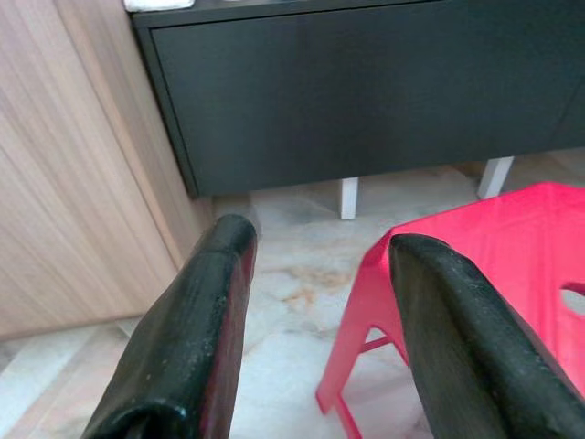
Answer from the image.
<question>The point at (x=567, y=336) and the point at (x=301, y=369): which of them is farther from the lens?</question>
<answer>point at (x=301, y=369)</answer>
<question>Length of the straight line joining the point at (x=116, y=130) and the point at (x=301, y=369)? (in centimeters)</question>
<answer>53.9</answer>
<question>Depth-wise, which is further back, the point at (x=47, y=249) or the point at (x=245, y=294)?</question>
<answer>point at (x=47, y=249)</answer>
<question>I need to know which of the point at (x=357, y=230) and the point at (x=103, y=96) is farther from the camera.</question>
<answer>point at (x=357, y=230)</answer>
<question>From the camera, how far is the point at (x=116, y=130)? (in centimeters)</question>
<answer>46.8</answer>
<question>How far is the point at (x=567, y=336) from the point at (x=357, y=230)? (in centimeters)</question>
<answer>71.7</answer>
